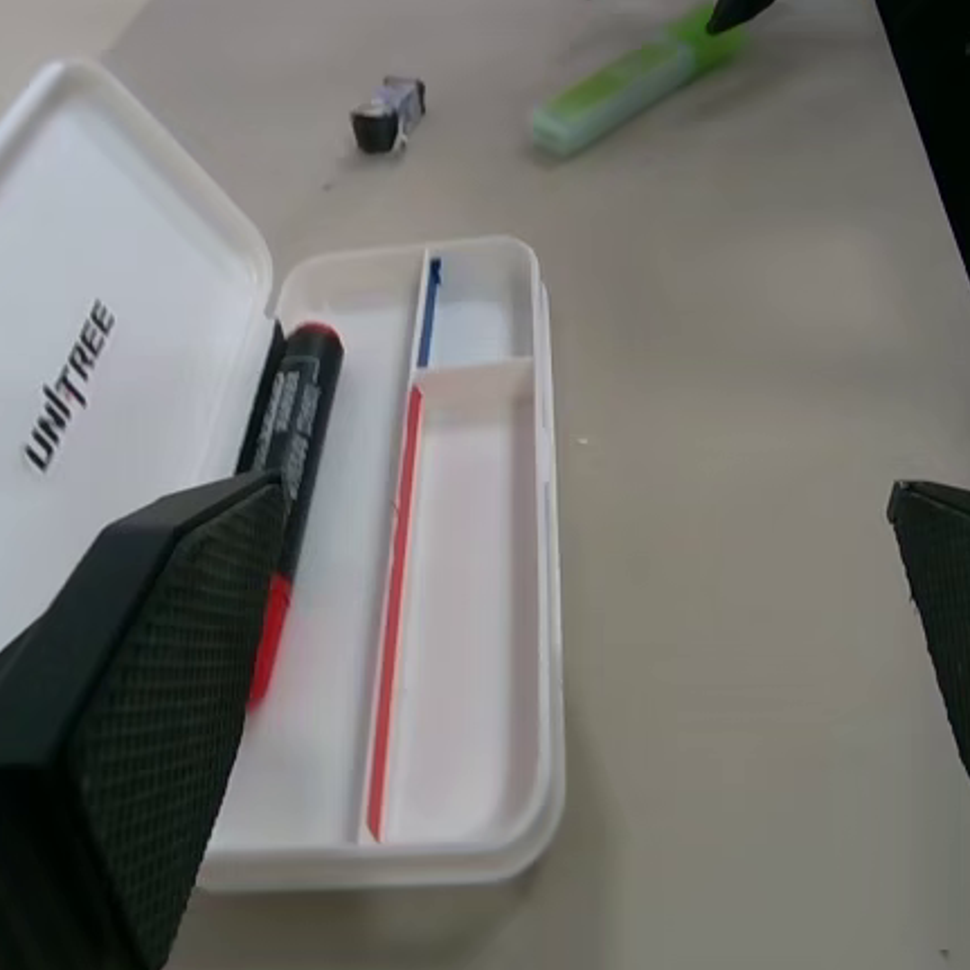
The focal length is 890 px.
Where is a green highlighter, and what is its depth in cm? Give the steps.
Location: (665, 64)
Opposite edges: (621, 57), (650, 105)
Apparent size = sqrt((650 - 621)^2 + (105 - 57)^2) = 56 px
True size ≈ 2.2 cm
Depth = focal length * true size / apparent size = 890 * 2.2 / 56 = 35.0 cm
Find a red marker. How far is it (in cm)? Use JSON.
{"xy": [300, 399], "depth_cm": 23.5}
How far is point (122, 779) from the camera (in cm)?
6.3
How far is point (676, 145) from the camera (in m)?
0.334
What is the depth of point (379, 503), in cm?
23.8
